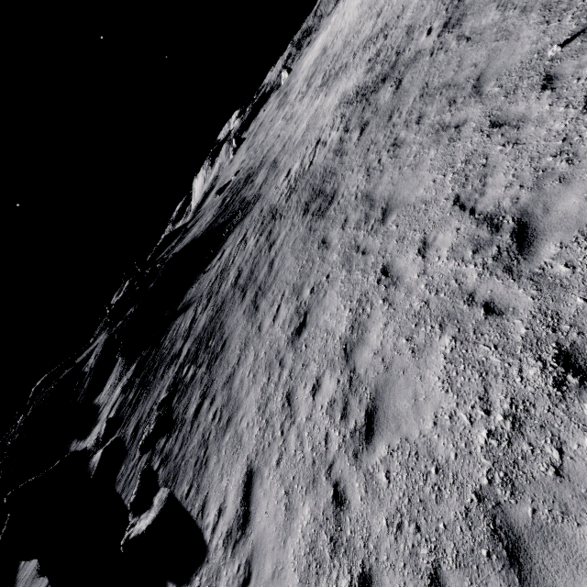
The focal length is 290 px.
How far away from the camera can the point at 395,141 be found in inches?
406

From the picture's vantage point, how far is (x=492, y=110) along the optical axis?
7.08 m

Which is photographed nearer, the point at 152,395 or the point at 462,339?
the point at 462,339

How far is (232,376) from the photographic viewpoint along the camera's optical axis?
1110 cm

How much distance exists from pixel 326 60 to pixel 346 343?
45271 millimetres

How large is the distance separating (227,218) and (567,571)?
102ft

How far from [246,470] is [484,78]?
12275mm

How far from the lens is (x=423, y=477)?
426cm

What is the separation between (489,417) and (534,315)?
1.59 meters

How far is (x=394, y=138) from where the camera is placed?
10461 mm

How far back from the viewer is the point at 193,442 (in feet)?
35.0

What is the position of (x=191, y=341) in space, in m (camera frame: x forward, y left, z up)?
(17.11, 5.96, -2.81)

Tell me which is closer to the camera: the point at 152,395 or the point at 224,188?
the point at 152,395

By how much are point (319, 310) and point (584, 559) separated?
658 cm

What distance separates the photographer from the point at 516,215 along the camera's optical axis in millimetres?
5188

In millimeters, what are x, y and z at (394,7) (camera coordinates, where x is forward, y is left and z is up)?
(20078, -6933, 19545)

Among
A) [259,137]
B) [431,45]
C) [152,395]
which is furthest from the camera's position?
[259,137]

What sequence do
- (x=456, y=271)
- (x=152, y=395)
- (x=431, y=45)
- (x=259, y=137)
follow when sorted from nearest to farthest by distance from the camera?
1. (x=456, y=271)
2. (x=431, y=45)
3. (x=152, y=395)
4. (x=259, y=137)

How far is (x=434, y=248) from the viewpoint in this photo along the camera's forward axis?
6.36 m

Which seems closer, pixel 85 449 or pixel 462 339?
pixel 462 339

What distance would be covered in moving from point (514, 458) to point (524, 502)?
1.46 feet

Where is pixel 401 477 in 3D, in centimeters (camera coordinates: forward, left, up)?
(450, -165, -282)

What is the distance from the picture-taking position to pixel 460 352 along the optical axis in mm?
4746
